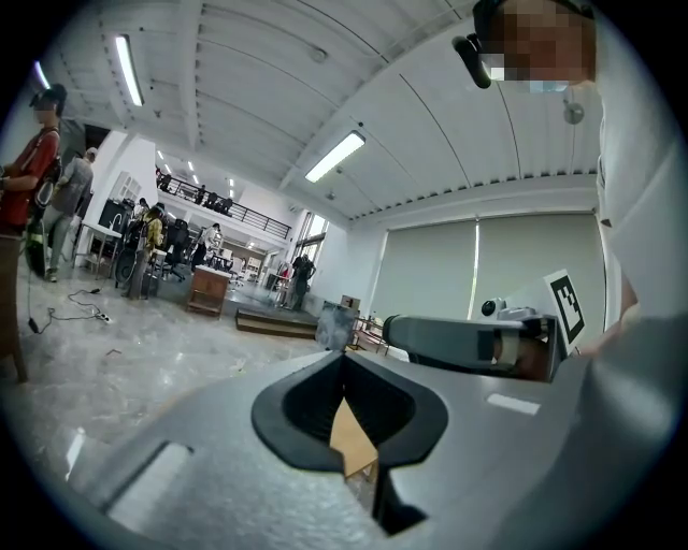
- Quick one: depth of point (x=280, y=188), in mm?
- ~2990 millimeters
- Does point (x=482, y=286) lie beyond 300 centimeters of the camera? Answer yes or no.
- no
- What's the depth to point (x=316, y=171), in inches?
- ~82.9 inches
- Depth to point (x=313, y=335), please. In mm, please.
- ~3085 millimeters
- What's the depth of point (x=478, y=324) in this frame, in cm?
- ~9.1 centimeters
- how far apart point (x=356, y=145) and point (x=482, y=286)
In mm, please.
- ~2355 millimeters
